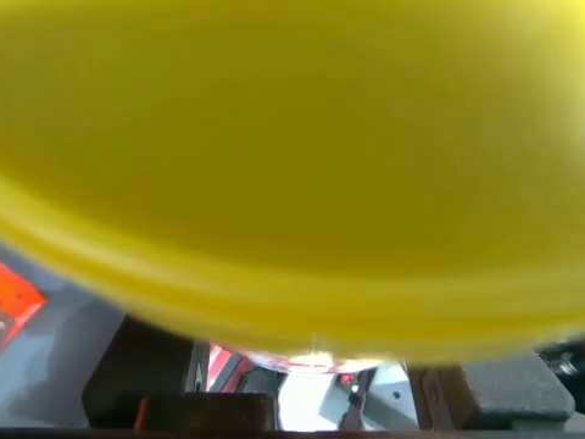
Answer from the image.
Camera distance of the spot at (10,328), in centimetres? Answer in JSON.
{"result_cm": 19.1}

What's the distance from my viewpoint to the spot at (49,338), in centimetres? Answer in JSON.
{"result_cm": 19.6}

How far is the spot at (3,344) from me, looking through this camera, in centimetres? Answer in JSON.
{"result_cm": 19.2}

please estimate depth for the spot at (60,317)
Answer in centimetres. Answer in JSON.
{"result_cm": 20.1}

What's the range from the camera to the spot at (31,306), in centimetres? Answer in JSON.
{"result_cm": 19.8}

